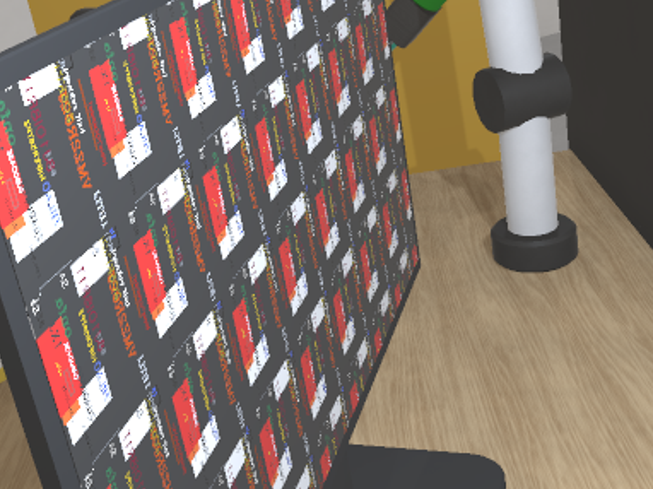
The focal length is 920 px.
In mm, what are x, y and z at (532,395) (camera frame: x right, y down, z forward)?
(162, 120, 771)

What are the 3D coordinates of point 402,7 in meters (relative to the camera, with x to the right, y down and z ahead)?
(0.101, -0.320, 1.248)

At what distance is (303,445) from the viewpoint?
1.695 feet

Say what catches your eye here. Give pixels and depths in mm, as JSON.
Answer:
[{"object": "monitor", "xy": [223, 329], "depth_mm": 418}]

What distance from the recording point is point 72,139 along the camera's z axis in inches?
11.93

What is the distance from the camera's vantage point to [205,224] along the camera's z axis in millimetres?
402

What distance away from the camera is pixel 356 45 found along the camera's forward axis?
25.06 inches

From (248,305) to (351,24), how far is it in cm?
25.9

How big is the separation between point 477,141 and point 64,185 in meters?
1.335

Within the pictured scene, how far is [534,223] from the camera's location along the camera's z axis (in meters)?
0.949

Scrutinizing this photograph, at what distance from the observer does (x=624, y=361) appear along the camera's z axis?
798 millimetres

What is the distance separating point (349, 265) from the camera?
608 millimetres

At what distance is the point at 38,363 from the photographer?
0.284 metres
